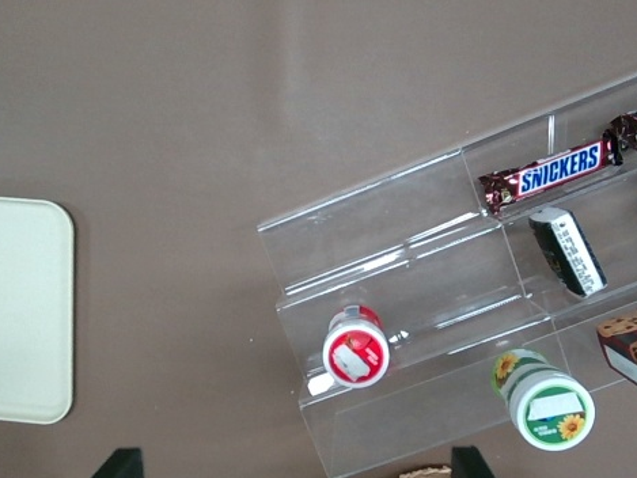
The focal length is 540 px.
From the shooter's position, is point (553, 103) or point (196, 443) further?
point (196, 443)

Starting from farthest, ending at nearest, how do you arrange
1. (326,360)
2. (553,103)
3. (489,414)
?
(553,103), (489,414), (326,360)

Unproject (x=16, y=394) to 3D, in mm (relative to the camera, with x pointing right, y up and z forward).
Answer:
(-345, -179, 627)

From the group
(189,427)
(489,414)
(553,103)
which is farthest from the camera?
(189,427)

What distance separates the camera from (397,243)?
57.0cm

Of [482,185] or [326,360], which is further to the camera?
[482,185]

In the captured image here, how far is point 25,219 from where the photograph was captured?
60.7 cm

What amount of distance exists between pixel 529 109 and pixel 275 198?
27.8 centimetres

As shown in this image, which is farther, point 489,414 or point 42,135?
point 42,135

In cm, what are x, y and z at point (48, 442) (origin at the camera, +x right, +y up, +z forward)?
(-31.4, -23.7, 63.0)

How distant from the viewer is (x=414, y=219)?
57.0 cm

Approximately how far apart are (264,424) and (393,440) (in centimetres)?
16.7

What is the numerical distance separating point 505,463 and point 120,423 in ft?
1.447

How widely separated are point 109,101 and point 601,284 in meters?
0.511

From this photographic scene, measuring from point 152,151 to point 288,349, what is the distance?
260 millimetres

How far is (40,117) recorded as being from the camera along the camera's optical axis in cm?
59.7

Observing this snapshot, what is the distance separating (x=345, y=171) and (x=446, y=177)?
105 millimetres

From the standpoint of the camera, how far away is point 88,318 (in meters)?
0.611

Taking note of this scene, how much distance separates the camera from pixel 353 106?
56.6 cm

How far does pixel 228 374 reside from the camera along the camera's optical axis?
0.601 m

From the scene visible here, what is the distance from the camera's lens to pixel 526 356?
38.3cm

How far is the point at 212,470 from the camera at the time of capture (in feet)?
2.015

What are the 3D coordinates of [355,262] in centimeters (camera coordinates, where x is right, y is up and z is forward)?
(3.9, -2.6, 57.4)
